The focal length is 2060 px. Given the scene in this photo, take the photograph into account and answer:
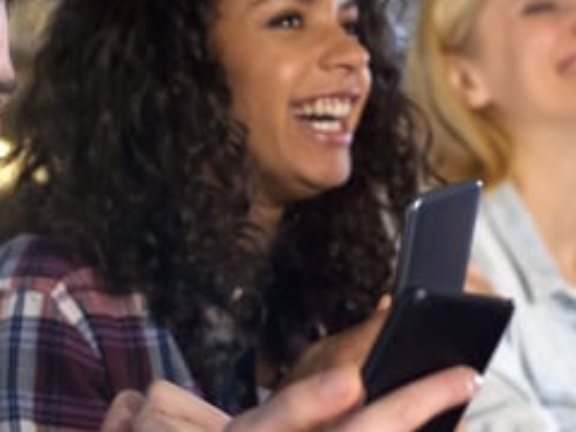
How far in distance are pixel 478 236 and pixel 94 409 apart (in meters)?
0.71

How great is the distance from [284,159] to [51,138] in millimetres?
209

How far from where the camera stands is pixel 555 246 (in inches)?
90.9

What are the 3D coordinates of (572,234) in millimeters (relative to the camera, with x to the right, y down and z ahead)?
(323, 20, 2326)

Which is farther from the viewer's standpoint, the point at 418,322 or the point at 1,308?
the point at 1,308

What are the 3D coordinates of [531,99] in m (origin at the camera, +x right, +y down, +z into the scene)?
(0.27, -0.13, 2.30)

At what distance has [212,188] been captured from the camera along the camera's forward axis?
69.7 inches

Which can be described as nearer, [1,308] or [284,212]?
[1,308]

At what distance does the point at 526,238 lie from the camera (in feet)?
7.13

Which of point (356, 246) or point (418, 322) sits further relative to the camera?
point (356, 246)

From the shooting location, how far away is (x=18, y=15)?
4789 mm

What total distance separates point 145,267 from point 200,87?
205 millimetres

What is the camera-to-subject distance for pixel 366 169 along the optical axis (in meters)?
2.01

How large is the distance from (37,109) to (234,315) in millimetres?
307

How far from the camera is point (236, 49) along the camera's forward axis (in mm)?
1843

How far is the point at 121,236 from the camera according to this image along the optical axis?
1703 millimetres

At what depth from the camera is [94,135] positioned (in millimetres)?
1814

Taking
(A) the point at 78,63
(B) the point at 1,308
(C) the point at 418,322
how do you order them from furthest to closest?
(A) the point at 78,63 > (B) the point at 1,308 > (C) the point at 418,322

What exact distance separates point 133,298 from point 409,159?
472 millimetres

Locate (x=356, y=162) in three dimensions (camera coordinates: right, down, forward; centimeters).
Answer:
(7, -5, 201)

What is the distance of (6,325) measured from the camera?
157 centimetres

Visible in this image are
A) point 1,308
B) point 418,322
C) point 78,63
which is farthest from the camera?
point 78,63

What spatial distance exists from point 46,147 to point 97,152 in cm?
8
